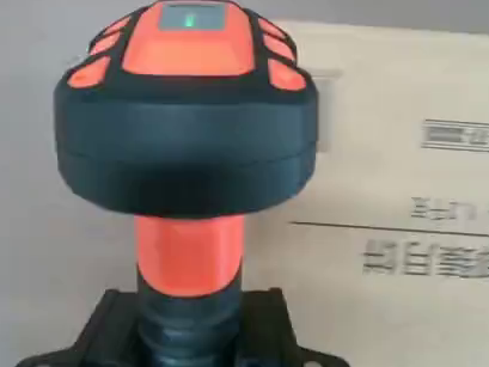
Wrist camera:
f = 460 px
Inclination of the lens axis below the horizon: 82 degrees
